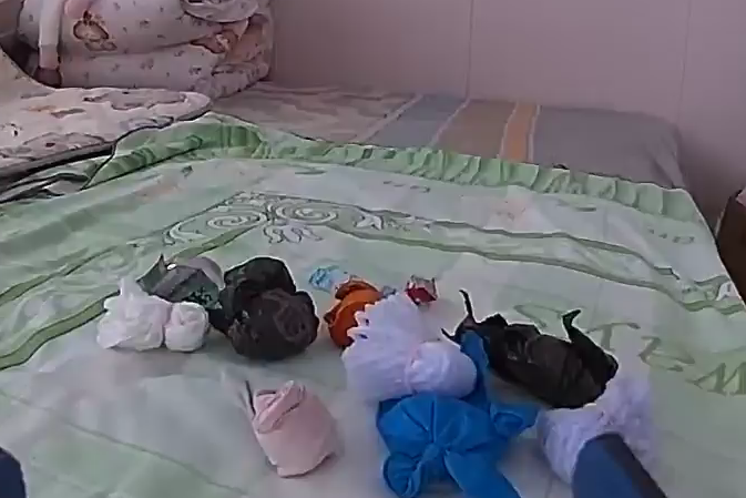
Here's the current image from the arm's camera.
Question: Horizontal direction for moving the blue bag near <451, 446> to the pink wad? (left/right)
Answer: left

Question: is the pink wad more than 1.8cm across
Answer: yep

